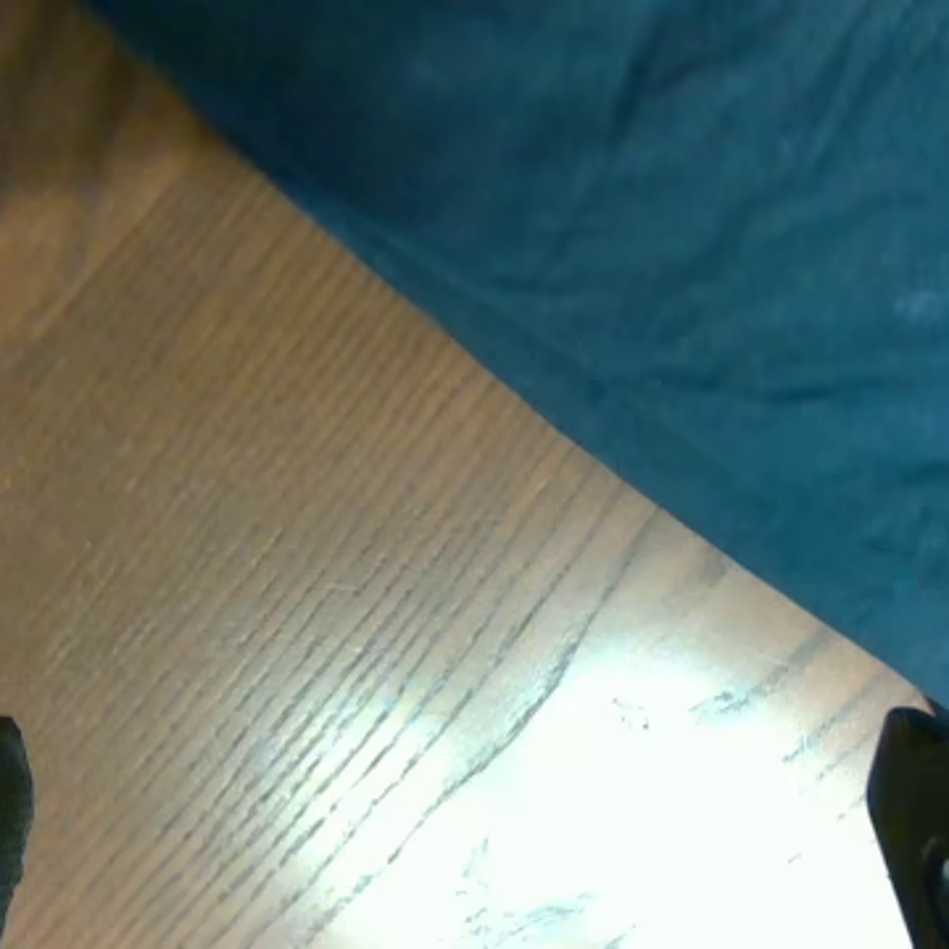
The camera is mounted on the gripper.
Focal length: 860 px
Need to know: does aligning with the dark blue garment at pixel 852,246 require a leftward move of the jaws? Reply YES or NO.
NO
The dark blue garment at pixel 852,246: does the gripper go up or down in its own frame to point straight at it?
up
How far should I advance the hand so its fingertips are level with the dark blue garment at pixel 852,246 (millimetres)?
roughly 143 millimetres
